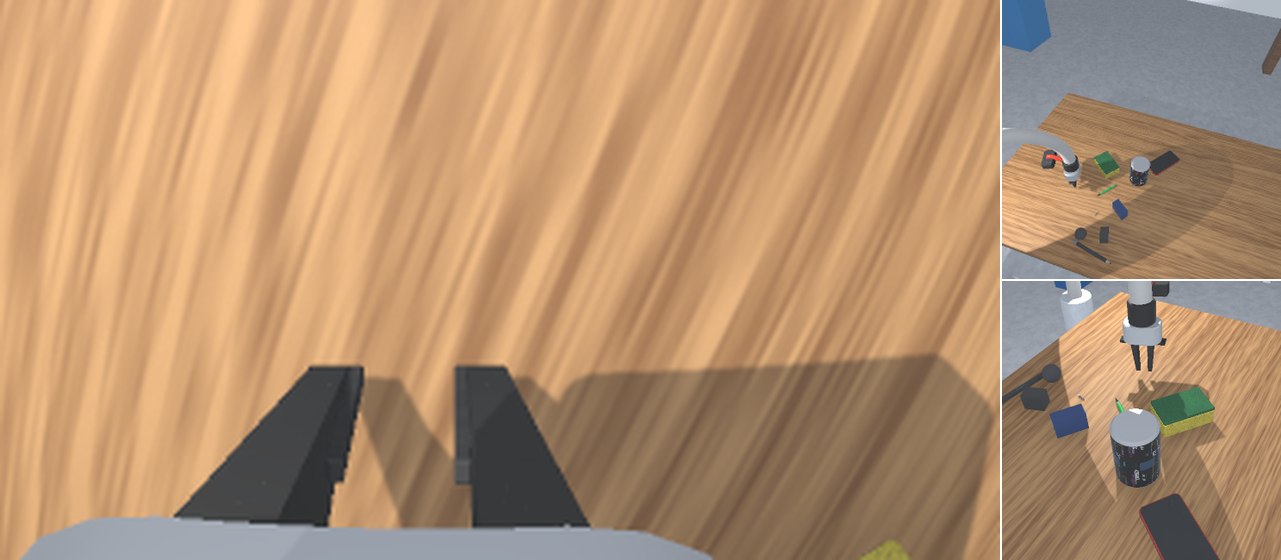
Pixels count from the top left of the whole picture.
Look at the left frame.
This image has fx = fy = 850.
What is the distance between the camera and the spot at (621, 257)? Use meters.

about 0.162m

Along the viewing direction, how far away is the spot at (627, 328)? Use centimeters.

about 16.7cm

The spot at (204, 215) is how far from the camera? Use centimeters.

about 15.3cm

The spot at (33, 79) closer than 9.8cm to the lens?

no

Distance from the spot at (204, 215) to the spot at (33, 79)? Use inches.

about 1.7in

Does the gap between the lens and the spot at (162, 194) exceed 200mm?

no

